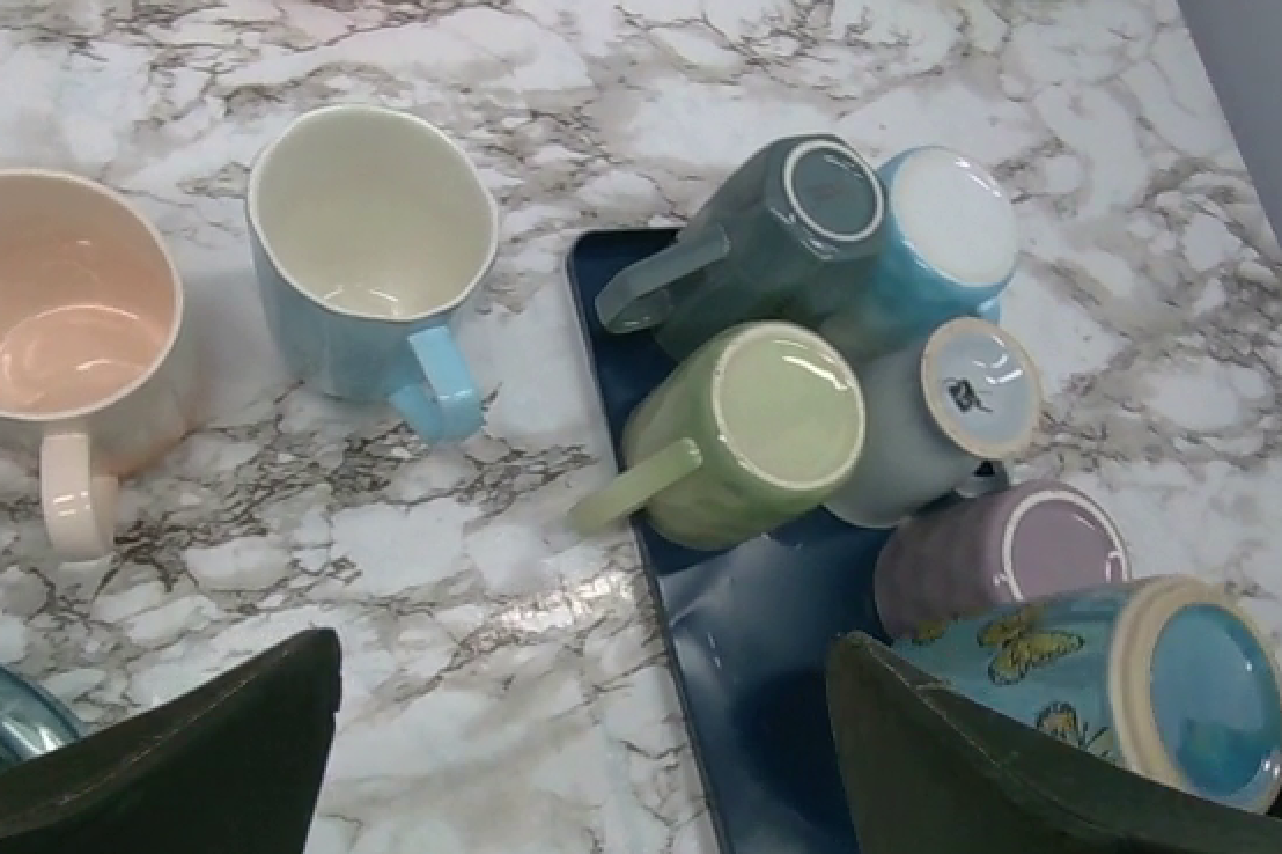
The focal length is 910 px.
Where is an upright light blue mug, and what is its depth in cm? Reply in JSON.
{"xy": [371, 230], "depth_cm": 36.3}
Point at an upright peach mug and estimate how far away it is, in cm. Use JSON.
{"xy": [24, 320], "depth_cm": 35.7}
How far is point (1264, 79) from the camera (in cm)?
66.0
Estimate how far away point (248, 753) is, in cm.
11.4
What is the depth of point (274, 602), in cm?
37.6
